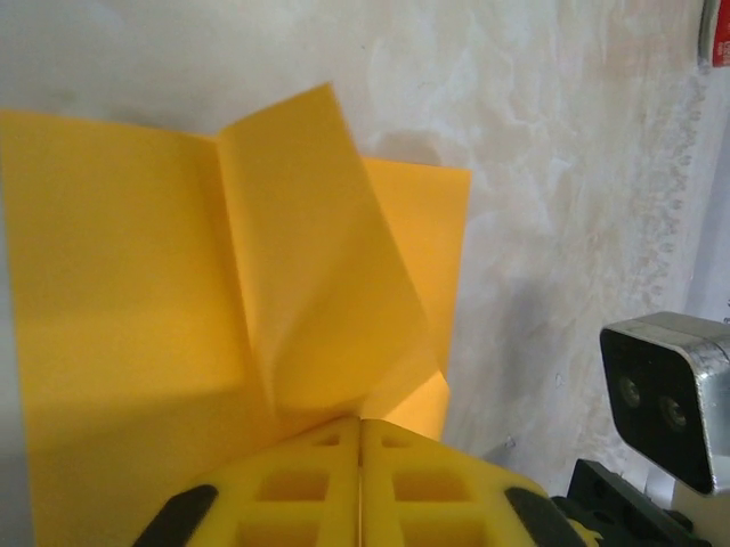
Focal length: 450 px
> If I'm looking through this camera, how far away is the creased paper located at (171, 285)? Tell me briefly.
0.066 meters or so.
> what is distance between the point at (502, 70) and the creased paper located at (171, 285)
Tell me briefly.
Estimated: 0.108 meters.
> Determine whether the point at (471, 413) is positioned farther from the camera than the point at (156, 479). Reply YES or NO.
YES
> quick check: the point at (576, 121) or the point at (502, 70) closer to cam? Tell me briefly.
Closer: the point at (502, 70)
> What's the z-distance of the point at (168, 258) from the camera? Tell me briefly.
Depth: 0.065 meters.
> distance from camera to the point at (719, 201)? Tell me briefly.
About 0.569 meters.
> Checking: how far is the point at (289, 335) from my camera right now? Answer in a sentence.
It's 0.075 meters away.
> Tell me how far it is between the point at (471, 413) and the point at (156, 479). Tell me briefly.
Close to 0.107 meters.
